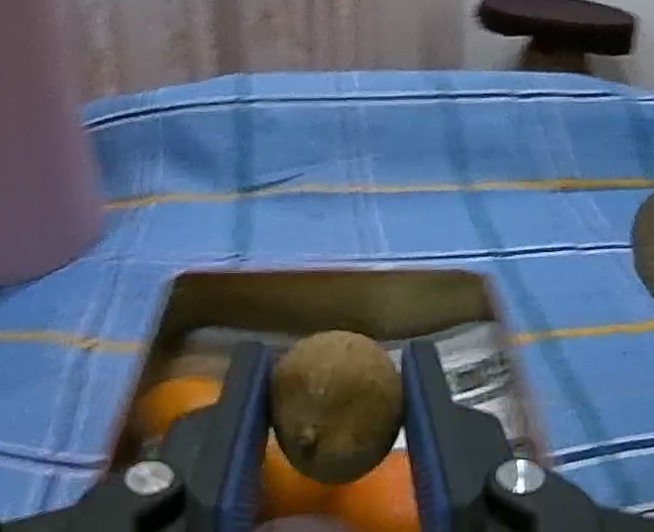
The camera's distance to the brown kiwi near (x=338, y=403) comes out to 10.8 centimetres.
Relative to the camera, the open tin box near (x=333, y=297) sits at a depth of 28.6 centimetres.
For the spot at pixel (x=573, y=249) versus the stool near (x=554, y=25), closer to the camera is the spot at pixel (x=573, y=249).
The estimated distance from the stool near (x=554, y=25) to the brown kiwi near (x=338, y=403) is 209.3 centimetres.
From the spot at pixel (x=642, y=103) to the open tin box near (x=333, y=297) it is 33.1 centimetres.
